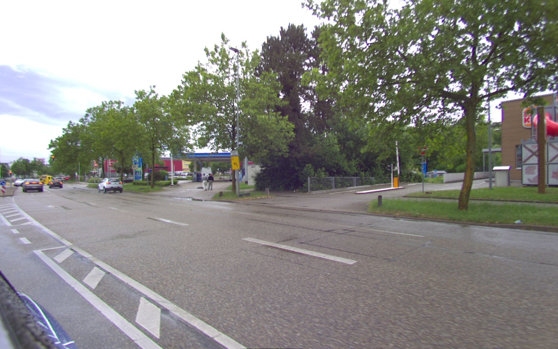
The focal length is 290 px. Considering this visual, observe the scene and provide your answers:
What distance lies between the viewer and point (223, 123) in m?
19.8

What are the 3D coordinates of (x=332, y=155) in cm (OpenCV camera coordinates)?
(487, -150, 2461)

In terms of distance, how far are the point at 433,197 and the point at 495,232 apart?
8494 mm

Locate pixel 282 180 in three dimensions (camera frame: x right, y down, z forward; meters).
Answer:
(0.68, 0.58, 24.91)

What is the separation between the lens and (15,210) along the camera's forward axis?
51.4ft

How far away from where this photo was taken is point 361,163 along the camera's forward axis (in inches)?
1089

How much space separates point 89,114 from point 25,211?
39.9 meters

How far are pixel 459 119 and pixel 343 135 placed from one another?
1066 cm

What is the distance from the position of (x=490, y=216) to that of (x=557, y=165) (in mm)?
10993

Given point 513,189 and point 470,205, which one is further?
point 513,189

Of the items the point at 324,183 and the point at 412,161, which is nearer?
the point at 324,183

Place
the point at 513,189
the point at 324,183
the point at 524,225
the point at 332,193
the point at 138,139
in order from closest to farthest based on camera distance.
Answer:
1. the point at 524,225
2. the point at 513,189
3. the point at 332,193
4. the point at 324,183
5. the point at 138,139

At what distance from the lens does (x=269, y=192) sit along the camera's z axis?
70.1ft

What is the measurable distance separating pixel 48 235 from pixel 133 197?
67.0 feet

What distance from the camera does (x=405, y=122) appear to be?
45.9 ft

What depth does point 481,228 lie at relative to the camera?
31.4 ft

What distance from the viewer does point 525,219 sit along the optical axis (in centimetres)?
913

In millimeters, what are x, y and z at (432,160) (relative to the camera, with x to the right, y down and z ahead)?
(28347, -2266, 52262)

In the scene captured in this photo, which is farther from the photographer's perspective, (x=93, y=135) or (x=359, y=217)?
(x=93, y=135)

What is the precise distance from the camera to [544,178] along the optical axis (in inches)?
662

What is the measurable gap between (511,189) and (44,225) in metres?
21.6

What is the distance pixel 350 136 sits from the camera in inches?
1040

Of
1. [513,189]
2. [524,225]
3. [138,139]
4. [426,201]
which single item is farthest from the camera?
[138,139]
